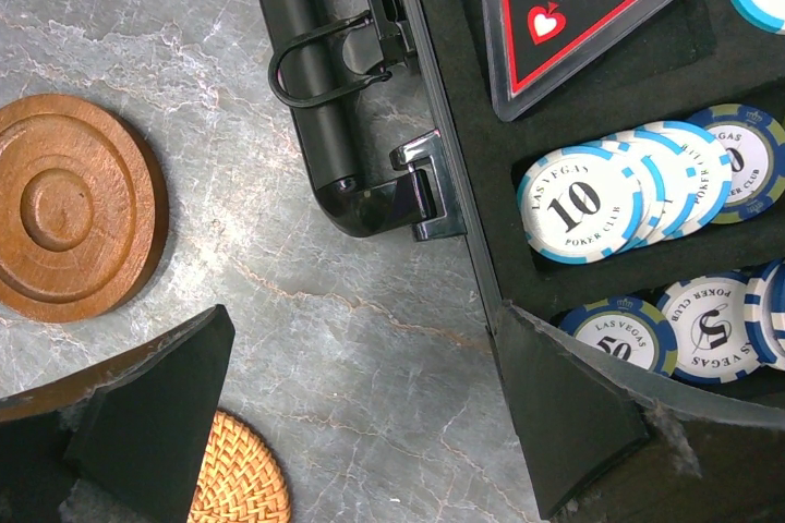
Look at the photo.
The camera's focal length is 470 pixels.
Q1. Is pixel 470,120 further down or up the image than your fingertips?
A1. up

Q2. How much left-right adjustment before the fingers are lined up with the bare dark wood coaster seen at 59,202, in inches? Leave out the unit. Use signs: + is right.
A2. -5.9

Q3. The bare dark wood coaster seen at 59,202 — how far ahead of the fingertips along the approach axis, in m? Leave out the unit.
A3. 0.087

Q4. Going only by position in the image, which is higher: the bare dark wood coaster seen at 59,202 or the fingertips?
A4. the bare dark wood coaster seen at 59,202

